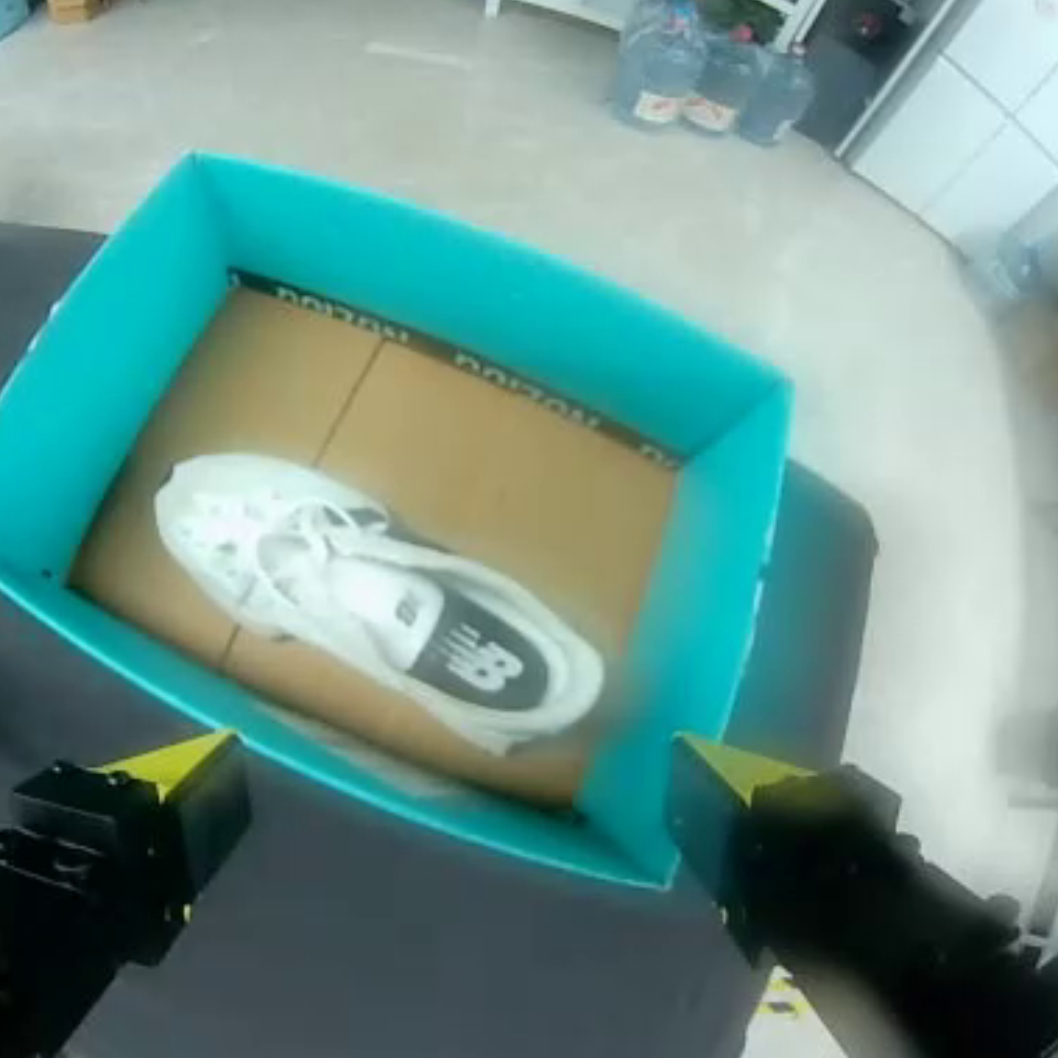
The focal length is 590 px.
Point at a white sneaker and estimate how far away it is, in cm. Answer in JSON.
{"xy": [288, 548], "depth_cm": 30.9}
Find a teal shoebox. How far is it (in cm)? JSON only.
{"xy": [584, 341], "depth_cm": 35.1}
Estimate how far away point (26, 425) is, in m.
0.265
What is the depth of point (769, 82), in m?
1.416
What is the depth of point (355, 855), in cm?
34.6
